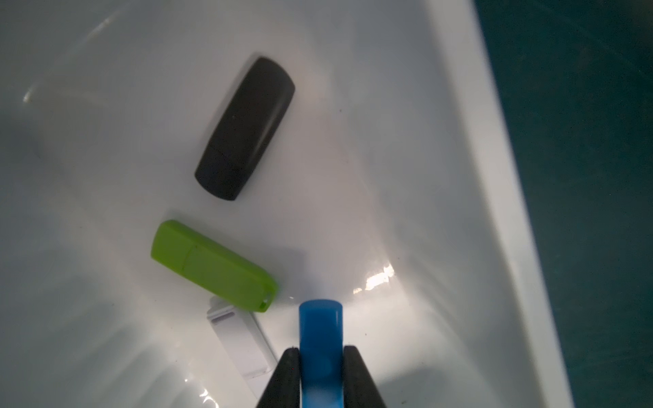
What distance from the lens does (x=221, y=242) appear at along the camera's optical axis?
0.111 m

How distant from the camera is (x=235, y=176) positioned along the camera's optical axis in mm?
92

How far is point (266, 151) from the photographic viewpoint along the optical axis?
98 mm

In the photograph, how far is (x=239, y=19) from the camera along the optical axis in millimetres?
85

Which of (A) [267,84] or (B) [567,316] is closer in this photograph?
(A) [267,84]

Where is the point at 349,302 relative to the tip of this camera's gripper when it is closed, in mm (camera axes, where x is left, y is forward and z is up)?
(-13, 23, 7)

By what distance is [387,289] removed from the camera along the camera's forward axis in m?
0.115

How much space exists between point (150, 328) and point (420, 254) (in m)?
0.146

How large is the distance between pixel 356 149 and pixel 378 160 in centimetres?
1.1

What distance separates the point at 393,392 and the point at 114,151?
182 mm

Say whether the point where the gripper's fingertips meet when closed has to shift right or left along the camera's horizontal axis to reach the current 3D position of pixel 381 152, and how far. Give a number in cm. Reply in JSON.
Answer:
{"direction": "right", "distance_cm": 2.5}

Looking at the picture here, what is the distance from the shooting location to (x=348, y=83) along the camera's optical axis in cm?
9.1

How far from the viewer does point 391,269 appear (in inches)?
4.45

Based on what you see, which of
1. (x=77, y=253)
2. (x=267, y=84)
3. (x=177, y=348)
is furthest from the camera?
(x=177, y=348)

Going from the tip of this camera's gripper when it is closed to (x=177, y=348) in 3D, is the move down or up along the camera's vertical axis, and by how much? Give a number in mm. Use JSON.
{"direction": "down", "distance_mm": 20}

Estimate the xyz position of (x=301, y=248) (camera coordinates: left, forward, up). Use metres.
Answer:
(0.011, 0.110, -0.016)

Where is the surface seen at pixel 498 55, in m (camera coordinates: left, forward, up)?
(-0.069, 0.090, 0.058)

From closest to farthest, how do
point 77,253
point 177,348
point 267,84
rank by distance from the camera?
point 267,84 → point 77,253 → point 177,348

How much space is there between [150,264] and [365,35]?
13.5 centimetres

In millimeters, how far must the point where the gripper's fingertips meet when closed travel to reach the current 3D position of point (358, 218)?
51

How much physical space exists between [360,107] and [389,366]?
0.417ft

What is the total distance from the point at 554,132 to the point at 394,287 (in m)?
0.094

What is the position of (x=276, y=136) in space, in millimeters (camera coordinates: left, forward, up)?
(20, 96, 30)

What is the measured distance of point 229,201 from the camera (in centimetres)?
10.5

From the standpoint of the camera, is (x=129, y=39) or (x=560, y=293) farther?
(x=560, y=293)

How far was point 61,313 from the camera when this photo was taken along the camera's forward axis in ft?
0.322

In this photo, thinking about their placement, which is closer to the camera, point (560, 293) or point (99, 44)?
point (99, 44)
